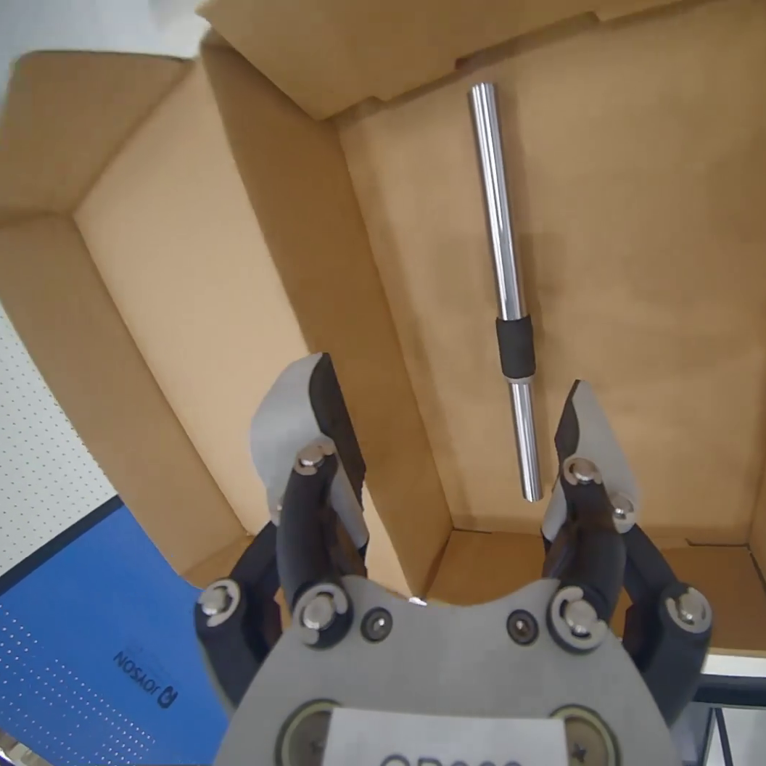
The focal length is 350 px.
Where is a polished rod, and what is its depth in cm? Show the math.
Location: (507, 290)
Edges: (485, 83), (534, 501)
Apparent span = sqrt((534 - 485)^2 + (501 - 83)^2) = 421 px
Real span ≈ 21.7 cm
Depth = focal length * real span / apparent span = 350 * 21.7 / 421 = 18.0 cm
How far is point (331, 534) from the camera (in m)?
0.081
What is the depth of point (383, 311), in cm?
21.2
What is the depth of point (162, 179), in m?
0.163
